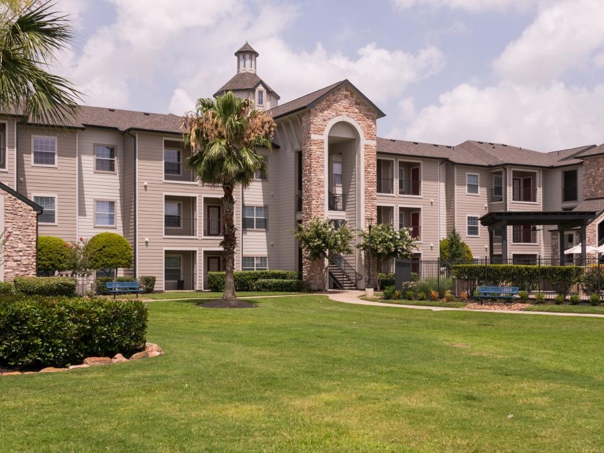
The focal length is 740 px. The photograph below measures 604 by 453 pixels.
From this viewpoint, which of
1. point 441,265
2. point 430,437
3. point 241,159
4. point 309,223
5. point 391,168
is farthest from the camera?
point 391,168

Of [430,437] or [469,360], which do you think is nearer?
[430,437]

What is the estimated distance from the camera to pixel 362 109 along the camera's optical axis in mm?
40042

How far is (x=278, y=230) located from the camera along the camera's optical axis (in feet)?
137

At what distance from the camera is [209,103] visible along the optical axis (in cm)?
2595

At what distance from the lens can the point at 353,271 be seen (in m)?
39.4

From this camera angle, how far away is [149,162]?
37.8 meters

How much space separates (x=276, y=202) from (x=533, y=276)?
17.4 metres

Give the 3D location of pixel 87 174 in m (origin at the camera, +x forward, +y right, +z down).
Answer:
(37.25, -10.77, -2.62)

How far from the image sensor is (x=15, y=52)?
11.8m

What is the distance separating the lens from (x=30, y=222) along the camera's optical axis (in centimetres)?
3020

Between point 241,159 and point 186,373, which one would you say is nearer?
point 186,373

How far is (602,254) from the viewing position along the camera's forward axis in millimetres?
40344

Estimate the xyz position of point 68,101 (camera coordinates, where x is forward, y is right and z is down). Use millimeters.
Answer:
(12382, -3890, -2082)

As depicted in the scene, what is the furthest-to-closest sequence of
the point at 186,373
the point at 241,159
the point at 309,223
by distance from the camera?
the point at 309,223
the point at 241,159
the point at 186,373

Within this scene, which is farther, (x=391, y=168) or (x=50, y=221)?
(x=391, y=168)

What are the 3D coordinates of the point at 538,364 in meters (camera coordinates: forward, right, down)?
(12.12, 3.92, 2.29)

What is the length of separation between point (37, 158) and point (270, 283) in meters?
12.9

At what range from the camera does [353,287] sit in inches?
1533

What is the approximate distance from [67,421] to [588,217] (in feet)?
95.6

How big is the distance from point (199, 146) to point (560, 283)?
14254 millimetres

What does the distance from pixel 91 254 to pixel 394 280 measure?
46.2 feet

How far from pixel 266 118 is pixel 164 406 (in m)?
18.5
